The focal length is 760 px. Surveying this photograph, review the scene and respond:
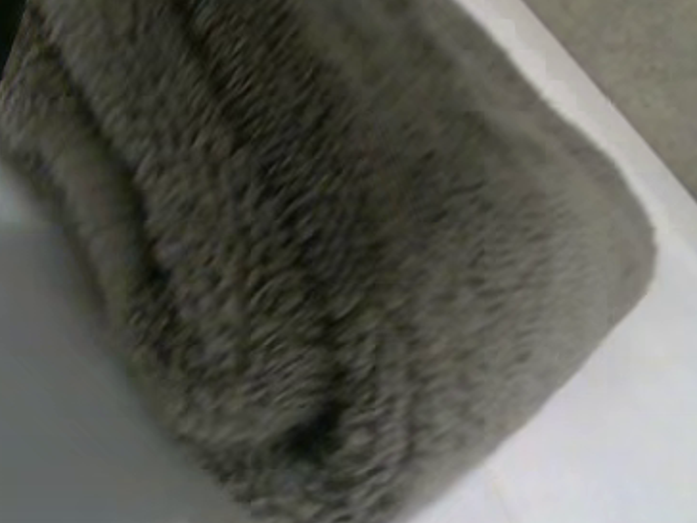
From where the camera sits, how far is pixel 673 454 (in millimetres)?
270

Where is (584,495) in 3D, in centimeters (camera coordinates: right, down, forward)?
(6.6, 6.5, 21.5)

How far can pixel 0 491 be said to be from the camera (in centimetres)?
12.1

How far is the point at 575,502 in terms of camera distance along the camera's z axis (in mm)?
210

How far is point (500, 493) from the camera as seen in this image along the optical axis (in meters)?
0.192

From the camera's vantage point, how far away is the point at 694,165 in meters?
0.677

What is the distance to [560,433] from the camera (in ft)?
0.748

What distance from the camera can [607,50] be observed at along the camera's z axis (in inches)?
28.73

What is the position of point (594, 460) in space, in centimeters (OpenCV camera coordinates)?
(7.4, 5.9, 23.1)

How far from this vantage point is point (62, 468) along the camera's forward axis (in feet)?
0.421

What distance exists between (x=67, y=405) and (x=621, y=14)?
0.718 metres
